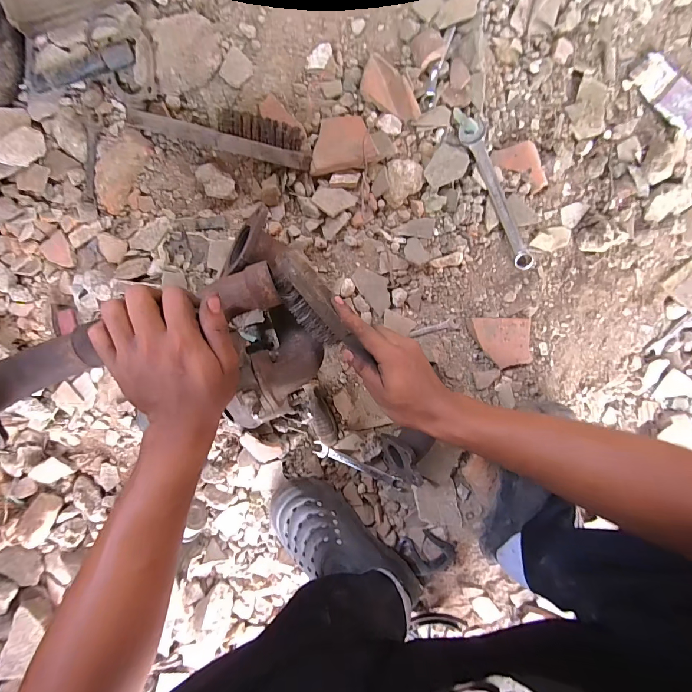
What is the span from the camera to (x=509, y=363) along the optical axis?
49.4cm

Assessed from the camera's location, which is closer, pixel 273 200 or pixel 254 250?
pixel 254 250

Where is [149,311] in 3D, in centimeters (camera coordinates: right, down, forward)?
(-15.9, -2.8, 27.3)

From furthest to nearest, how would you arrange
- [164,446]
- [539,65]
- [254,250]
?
[539,65] → [254,250] → [164,446]

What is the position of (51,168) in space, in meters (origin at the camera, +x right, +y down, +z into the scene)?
(-0.391, -0.236, 0.451)

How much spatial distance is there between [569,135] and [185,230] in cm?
54.3

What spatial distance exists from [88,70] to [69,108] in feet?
0.19

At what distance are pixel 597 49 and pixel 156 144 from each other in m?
0.60

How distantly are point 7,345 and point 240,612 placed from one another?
0.54m

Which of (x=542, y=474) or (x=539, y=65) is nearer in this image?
(x=542, y=474)

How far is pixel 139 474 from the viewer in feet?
0.95

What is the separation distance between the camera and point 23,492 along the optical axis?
0.53 metres

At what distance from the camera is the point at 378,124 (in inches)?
18.14

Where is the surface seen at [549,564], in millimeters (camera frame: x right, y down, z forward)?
(245, 264, 410)

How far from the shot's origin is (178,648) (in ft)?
1.78

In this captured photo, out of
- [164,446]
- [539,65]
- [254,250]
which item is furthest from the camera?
[539,65]

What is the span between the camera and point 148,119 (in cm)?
42.5

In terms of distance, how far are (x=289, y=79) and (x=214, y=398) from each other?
0.43 meters

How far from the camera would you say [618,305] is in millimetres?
500

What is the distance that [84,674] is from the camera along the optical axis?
239 mm

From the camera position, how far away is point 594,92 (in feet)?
1.48

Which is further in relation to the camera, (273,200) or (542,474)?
(273,200)
